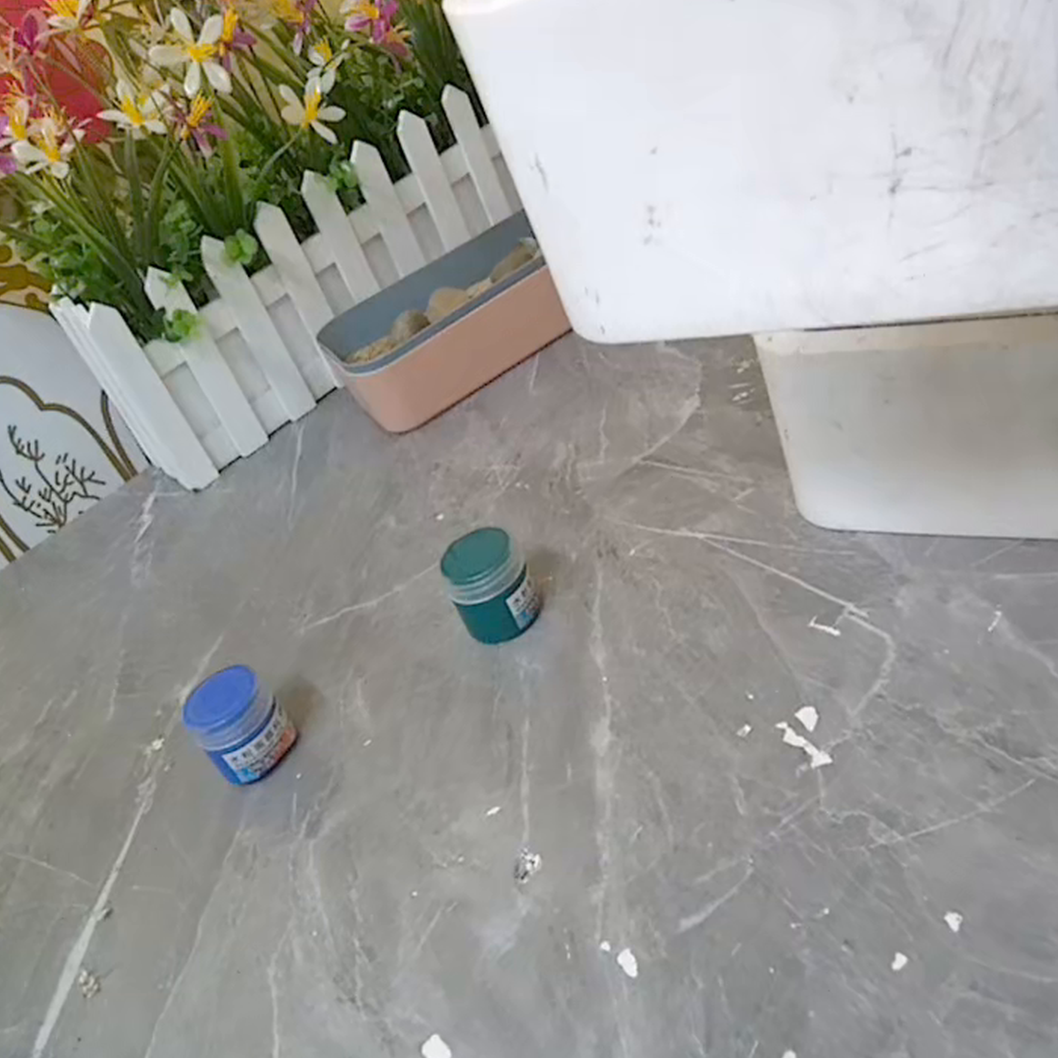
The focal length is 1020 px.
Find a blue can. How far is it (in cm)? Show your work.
Location: (241, 724)
Edges: (204, 682), (274, 767)
Span in pixels = sqrt((274 - 204)**2 + (767 - 682)**2) = 110 px
Real span ~ 4.1 cm
Depth = focal length * real span / span in pixels = 1020 * 4.1 / 110 = 38.0 cm
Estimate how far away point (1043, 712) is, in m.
0.310
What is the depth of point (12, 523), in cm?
67.3
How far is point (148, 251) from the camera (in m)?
0.562
